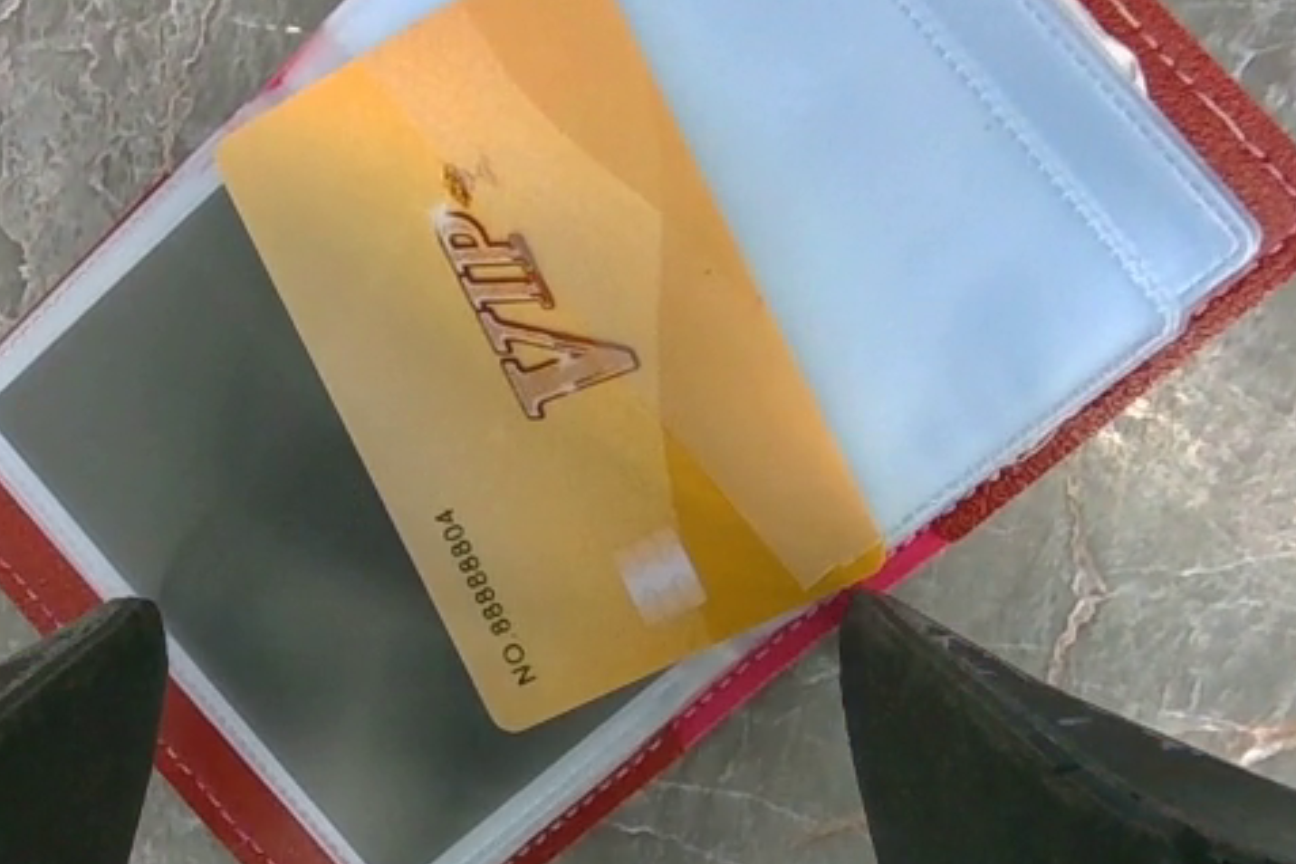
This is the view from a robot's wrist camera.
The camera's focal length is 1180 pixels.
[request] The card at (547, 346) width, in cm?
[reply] 5.3
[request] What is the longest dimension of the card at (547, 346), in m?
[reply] 0.085
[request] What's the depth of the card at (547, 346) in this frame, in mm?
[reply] 145
